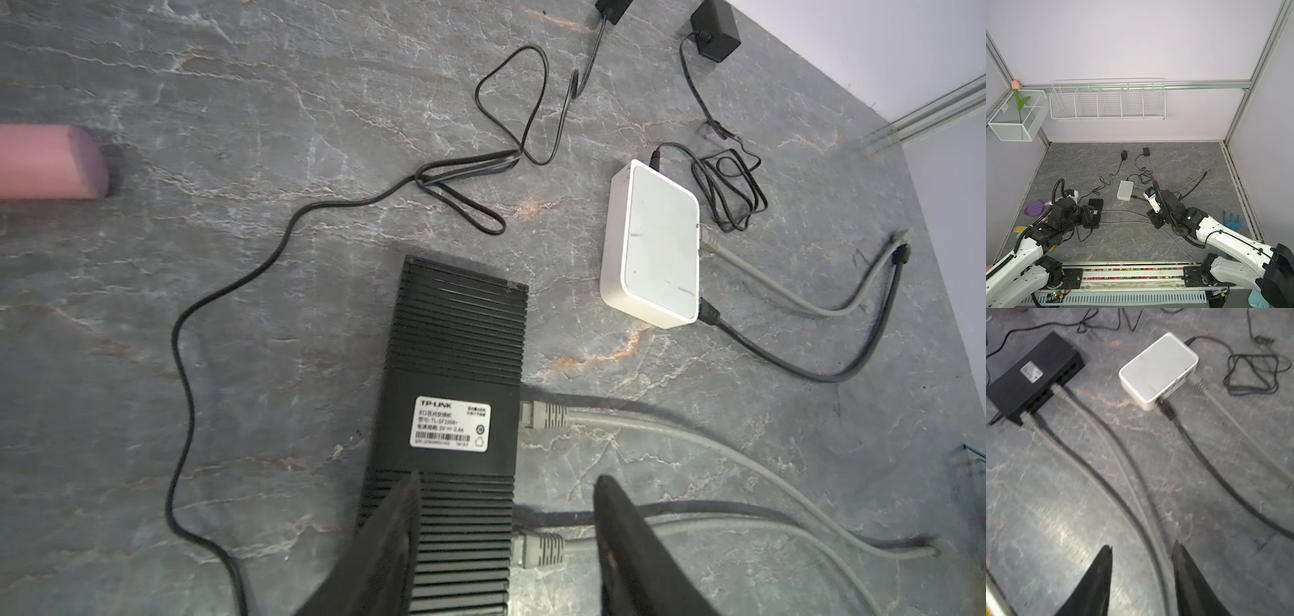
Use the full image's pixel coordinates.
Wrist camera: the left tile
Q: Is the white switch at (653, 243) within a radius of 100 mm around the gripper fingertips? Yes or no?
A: no
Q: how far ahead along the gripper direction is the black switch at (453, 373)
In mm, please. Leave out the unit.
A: 71
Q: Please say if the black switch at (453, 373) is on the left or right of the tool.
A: left
